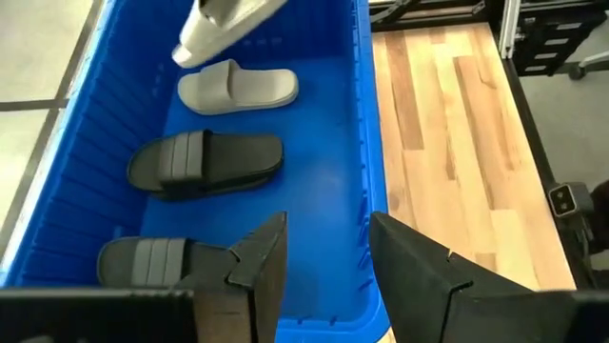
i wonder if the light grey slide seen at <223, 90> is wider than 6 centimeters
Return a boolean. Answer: True
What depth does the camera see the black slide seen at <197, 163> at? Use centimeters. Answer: 48.2 centimeters.
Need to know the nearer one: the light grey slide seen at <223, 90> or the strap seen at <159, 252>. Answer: The strap.
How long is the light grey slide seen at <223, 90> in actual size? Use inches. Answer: 10.0 inches.
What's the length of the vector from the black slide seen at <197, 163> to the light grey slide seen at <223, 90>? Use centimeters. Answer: 19.8 centimeters.
